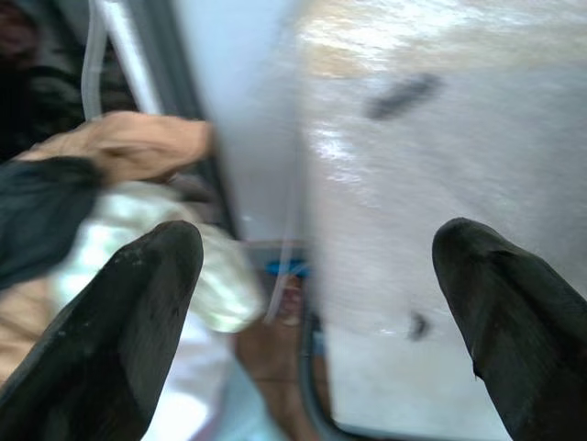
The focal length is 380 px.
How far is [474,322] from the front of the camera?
0.083 m

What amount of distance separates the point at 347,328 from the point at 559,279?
1.364 ft

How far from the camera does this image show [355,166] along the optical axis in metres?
0.324

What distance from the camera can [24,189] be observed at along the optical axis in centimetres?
29.1

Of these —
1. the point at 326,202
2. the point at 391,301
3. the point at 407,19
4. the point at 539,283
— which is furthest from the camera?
the point at 391,301

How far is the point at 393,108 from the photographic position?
11.30 inches

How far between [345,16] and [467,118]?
117 millimetres

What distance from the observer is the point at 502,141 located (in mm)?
284

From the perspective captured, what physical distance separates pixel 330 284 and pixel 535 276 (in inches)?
14.19

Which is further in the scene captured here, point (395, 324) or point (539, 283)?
point (395, 324)

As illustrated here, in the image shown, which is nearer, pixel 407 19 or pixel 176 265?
pixel 176 265

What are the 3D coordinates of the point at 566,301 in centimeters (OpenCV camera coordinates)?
(4.6, 1.4, 6.3)

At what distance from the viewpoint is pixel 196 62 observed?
0.796 m

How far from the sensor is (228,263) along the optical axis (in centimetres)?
35.8

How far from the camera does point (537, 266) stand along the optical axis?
0.072 meters

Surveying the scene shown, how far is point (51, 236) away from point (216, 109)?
63.4 centimetres

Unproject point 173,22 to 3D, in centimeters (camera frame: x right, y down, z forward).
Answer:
(-24.1, -38.8, 72.8)

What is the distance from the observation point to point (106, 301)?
0.205 feet

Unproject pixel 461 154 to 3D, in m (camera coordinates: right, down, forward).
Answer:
(0.131, -0.052, 0.297)

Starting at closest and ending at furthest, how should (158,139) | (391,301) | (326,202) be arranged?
(326,202)
(391,301)
(158,139)

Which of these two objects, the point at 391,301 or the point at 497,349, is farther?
the point at 391,301

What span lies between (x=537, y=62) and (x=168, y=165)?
36.4 cm

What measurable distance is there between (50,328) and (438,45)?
27.8 centimetres
